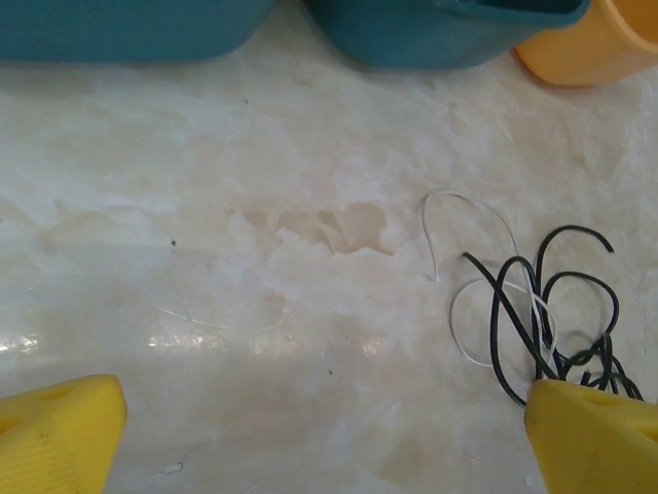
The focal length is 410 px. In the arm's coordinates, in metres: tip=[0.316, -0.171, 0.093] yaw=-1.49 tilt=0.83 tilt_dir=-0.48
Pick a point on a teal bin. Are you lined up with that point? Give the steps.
Teal bin: pixel (380, 33)
Spot straight below the gripper: (225, 373)
Error right in the image ~ 0.052 m
Error up in the image ~ 0.151 m
Image right, in the arm's axes = (cos(yaw), sin(yaw)) = (cos(-1.49), sin(-1.49)) = (0.081, -0.997)
Image up, in the arm's axes = (-sin(yaw), cos(yaw)) = (0.997, 0.081)
Move = error right * image right + error up * image up = 0.052 * (0.081, -0.997) + 0.151 * (0.997, 0.081) = (0.155, -0.040) m
New position = tip + move = (0.316, -0.171) + (0.155, -0.040) = (0.471, -0.211) m
Distance to move = sqrt(0.155**2 + (-0.040)**2) = 0.160 m
Lined up (within 0.02 m)? 0.160 >= 0.02, so no
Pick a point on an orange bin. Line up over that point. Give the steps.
Orange bin: pixel (611, 45)
Spot straight below the gripper: (225, 373)
Error right in the image ~ 0.207 m
Error up in the image ~ 0.188 m
Image right, in the arm's axes = (cos(yaw), sin(yaw)) = (cos(-1.49), sin(-1.49)) = (0.081, -0.997)
Image up, in the arm's axes = (-sin(yaw), cos(yaw)) = (0.997, 0.081)
Move = error right * image right + error up * image up = 0.207 * (0.081, -0.997) + 0.188 * (0.997, 0.081) = (0.204, -0.191) m
New position = tip + move = (0.316, -0.171) + (0.204, -0.191) = (0.520, -0.362) m
Distance to move = sqrt(0.204**2 + (-0.191)**2) = 0.279 m
Lined up before moving (within 0.02 m)? 0.279 >= 0.02, so no
